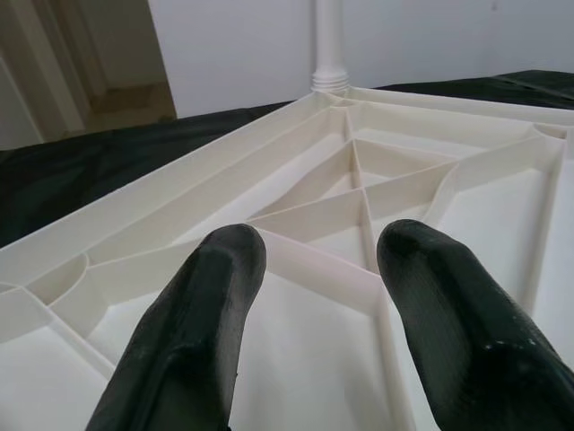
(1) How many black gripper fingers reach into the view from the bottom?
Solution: Two fingers
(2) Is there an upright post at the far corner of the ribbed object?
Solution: Yes, a white post stands upright at the far corner.
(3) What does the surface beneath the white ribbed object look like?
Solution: It is a dark, nearly black surface.
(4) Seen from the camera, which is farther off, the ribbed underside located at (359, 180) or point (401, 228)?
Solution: The ribbed underside located at (359, 180) is more distant.
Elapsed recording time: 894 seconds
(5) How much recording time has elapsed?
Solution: The elapsed recording time is 894 seconds.
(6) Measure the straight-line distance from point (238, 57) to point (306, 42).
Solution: They're about 0.098 m apart.
